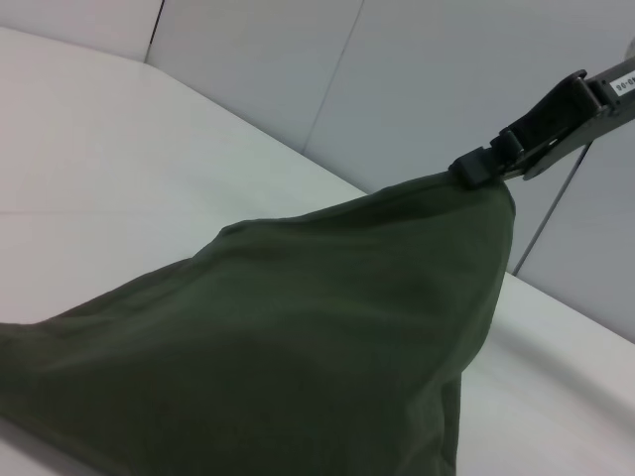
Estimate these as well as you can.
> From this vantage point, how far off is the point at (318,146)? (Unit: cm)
About 95.1 centimeters.
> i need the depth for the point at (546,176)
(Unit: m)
About 0.767 meters.
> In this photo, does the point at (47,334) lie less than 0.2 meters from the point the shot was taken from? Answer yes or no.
No.
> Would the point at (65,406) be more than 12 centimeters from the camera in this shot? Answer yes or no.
Yes.
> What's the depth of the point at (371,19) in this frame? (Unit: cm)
About 88.1 centimeters.
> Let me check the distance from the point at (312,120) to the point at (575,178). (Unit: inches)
About 15.7 inches.
